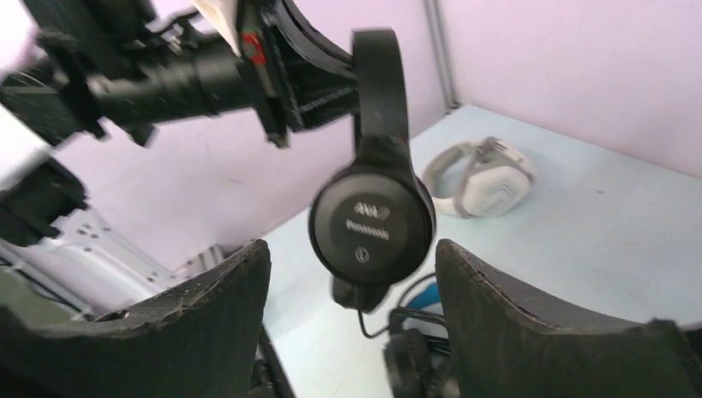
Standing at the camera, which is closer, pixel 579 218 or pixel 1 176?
pixel 1 176

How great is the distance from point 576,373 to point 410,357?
0.41m

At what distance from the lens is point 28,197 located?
42.2 centimetres

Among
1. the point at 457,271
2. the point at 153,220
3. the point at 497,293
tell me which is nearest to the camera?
the point at 497,293

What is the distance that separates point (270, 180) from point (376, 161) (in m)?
0.74

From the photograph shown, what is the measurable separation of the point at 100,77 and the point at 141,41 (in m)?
0.04

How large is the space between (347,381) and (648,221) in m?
0.51

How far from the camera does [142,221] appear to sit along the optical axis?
796 millimetres

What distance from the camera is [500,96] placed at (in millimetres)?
868

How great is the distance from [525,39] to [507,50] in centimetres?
5.5

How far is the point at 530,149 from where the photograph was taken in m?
0.76

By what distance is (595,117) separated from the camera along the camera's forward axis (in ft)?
2.25

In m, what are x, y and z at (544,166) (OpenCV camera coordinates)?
(0.375, -0.063, 0.714)

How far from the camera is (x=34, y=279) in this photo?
0.73 meters

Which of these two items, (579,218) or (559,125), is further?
(559,125)

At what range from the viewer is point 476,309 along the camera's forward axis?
9.8cm

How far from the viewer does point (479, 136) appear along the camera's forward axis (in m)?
0.85

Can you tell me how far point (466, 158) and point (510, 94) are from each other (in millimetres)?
186

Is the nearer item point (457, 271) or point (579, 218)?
point (457, 271)

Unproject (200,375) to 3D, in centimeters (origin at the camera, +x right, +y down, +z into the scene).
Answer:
(-3.4, 3.9, 8.2)

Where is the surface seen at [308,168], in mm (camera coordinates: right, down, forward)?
(-106, -75, 928)

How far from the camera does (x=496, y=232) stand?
639 mm

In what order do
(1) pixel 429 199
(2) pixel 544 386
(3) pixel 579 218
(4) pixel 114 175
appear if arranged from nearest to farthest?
(2) pixel 544 386, (1) pixel 429 199, (3) pixel 579 218, (4) pixel 114 175
